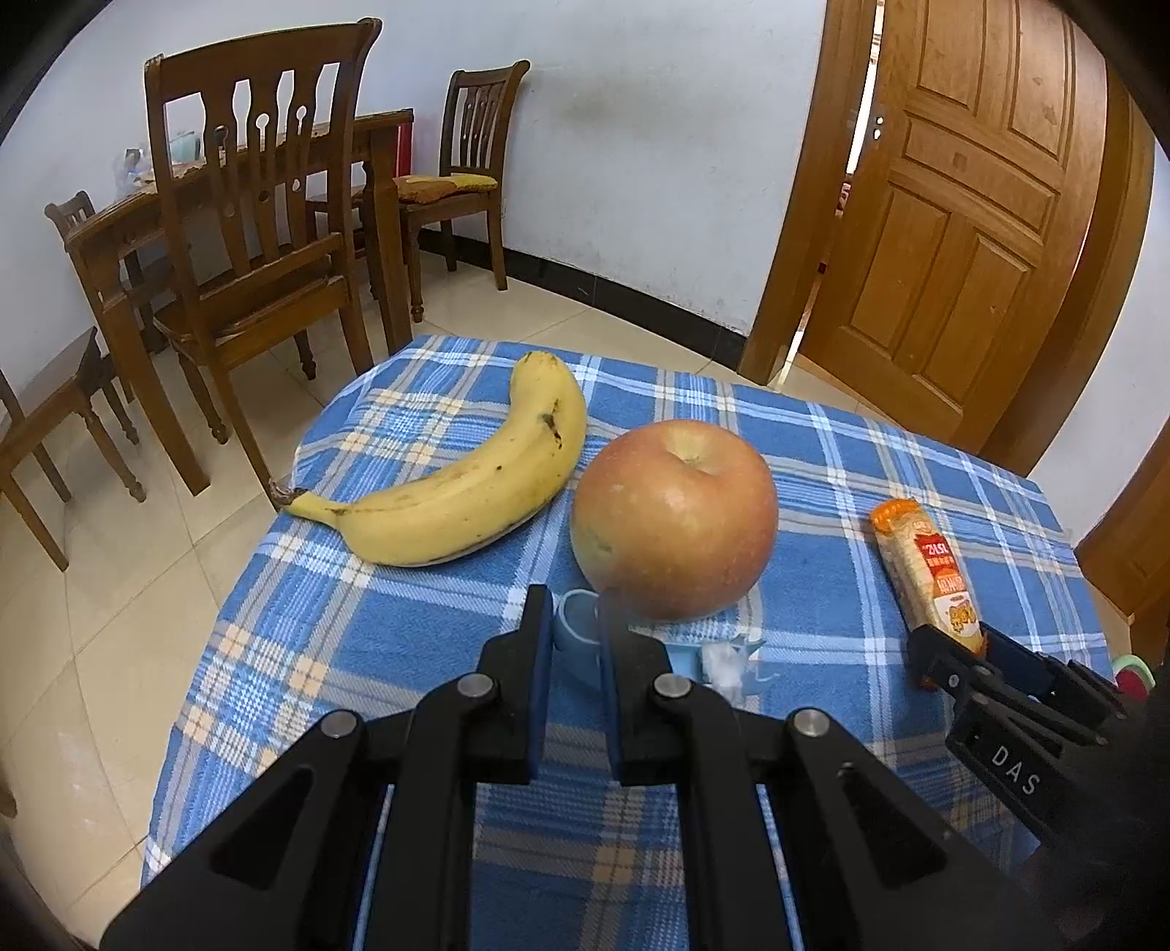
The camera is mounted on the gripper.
Input: If a sheet were pulled sideways across the picture so it covered the yellow banana located at <457, 510> before the apple located at <672, 523>, which side would it come from, right or left?
Output: left
Input: Would shifting the apple located at <672, 523> a little to the right in the picture bring it closer to the yellow banana located at <457, 510> there?
Output: no
